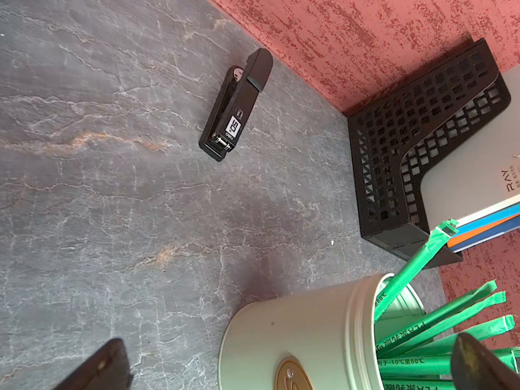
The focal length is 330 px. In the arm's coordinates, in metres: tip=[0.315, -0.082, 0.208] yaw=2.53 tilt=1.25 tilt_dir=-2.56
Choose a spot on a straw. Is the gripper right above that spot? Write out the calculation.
Straw: at (445, 229)
Spot straight below the gripper: (56, 384)
Error right in the picture ~ 0.163 m
Error up in the picture ~ 0.090 m
Picture right, in the arm's axes = (cos(yaw), sin(yaw)) = (cos(2.53), sin(2.53)) = (-0.819, 0.574)
Picture up, in the arm's axes = (-sin(yaw), cos(yaw)) = (-0.574, -0.819)
Move = error right * picture right + error up * picture up = 0.163 * (-0.819, 0.574) + 0.090 * (-0.574, -0.819) = (-0.185, 0.020) m
Goal = tip + move = (0.315, -0.082) + (-0.185, 0.020) = (0.130, -0.062) m
Distance to move = sqrt((-0.185)**2 + 0.020**2) = 0.186 m
Lined up (within 0.02 m)? 0.186 >= 0.02, so no
